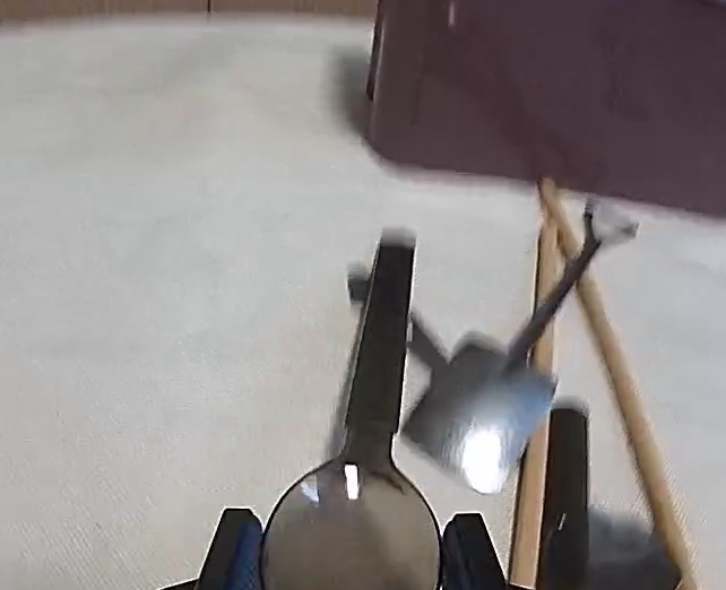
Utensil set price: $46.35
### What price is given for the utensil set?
$46.35

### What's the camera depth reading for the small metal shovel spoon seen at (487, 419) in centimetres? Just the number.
18.7

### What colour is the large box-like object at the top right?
Dark purplish maroon

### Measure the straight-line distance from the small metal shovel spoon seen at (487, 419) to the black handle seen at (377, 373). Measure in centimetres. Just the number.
3.6

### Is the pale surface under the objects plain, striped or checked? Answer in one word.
Plain

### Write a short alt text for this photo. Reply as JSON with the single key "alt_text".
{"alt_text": "A gripper holds a dark-handled spoon over a pale cloth, with a small metal shovel, wooden sticks and a box nearby."}

